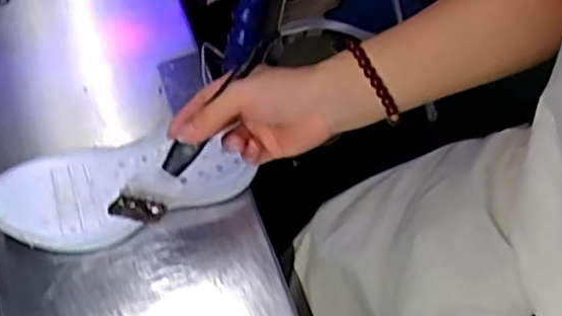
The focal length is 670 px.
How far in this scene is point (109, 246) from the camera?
58.2 cm

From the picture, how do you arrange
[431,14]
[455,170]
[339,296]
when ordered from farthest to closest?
[339,296]
[455,170]
[431,14]

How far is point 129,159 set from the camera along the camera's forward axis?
598mm

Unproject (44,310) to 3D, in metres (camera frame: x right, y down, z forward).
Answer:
(-0.199, 0.128, 0.567)

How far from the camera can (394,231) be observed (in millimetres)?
523

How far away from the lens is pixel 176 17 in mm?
699

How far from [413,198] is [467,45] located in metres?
0.135

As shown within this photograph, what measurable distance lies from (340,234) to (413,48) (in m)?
0.206

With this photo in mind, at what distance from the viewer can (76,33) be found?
2.284ft

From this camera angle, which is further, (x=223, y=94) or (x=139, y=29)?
(x=139, y=29)

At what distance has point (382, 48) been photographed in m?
0.449

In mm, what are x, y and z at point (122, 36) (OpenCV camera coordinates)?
(-162, -124, 691)

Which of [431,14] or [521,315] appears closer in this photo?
[521,315]

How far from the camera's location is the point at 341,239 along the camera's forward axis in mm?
585

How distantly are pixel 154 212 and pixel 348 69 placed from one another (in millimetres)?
176

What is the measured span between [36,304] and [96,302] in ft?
0.164

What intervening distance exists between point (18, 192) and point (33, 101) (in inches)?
5.79

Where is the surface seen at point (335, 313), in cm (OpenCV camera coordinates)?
(4.6, 13.1, 56.9)

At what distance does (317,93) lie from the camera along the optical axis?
0.455 metres

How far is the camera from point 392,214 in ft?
1.781

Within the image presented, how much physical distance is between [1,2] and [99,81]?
0.141m

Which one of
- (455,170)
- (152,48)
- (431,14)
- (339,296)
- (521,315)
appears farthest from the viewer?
(152,48)
